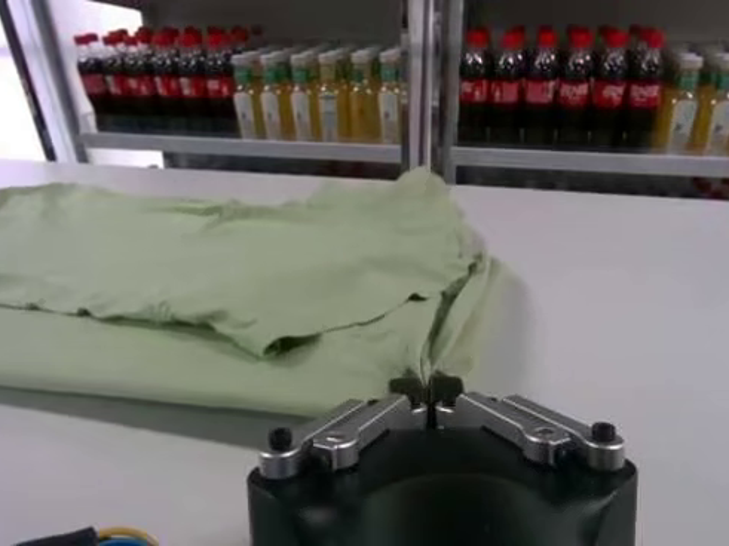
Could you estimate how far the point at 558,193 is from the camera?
572mm

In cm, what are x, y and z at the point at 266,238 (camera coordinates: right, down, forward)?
(-9.1, -3.3, 47.3)

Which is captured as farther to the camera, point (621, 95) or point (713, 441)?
point (621, 95)

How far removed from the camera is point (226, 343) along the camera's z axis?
0.331m

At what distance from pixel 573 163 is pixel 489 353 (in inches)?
33.90

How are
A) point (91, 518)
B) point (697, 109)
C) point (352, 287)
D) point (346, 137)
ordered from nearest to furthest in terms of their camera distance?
point (91, 518)
point (352, 287)
point (697, 109)
point (346, 137)

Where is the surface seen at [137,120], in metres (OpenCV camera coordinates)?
(-0.587, -0.396, 1.345)

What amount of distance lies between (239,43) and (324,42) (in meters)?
0.227

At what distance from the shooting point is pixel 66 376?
0.307 meters

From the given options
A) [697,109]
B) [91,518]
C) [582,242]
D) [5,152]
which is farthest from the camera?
[5,152]

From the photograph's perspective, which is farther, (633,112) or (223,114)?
(223,114)

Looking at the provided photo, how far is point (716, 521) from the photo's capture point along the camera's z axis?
0.643ft

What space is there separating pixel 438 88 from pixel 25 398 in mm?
900

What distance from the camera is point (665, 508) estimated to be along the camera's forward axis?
0.669ft

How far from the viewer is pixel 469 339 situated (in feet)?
1.055

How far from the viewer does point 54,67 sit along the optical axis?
2059mm

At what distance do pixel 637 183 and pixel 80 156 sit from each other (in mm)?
2157

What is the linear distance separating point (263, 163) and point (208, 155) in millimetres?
177

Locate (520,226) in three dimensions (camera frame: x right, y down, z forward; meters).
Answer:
(0.160, -0.048, 0.491)

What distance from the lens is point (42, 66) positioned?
205.3cm

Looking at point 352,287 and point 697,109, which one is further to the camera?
point 697,109

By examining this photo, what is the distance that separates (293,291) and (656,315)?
268 millimetres

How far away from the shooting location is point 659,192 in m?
1.185
